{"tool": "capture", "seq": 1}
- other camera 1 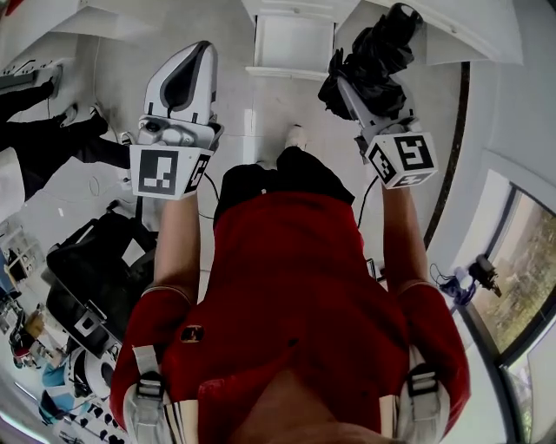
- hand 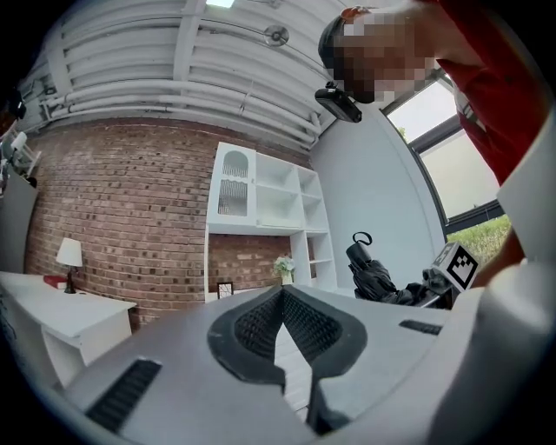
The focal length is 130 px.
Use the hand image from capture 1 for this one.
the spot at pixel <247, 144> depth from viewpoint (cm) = 141
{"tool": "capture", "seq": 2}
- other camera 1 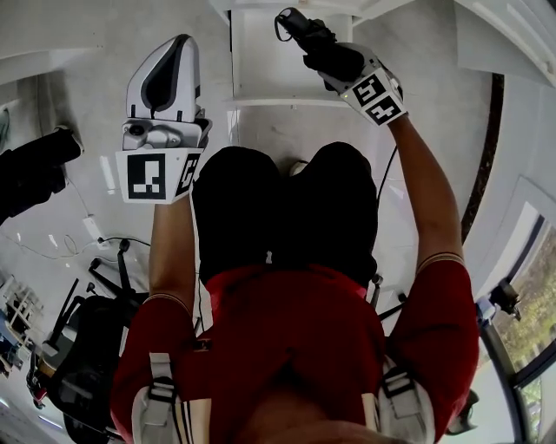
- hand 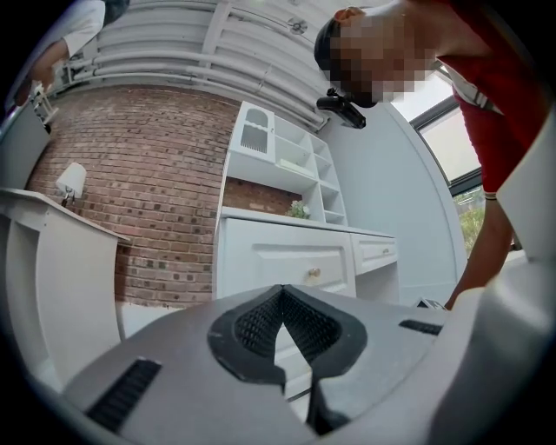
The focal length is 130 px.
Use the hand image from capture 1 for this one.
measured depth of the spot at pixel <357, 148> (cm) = 123
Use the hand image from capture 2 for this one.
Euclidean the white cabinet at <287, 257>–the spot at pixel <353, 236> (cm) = 28
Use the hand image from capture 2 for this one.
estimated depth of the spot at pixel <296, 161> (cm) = 121
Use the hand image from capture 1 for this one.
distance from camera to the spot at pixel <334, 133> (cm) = 151
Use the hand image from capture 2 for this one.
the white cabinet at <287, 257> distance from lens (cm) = 28
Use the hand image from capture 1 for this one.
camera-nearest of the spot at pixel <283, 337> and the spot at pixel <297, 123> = spot at pixel <283, 337>
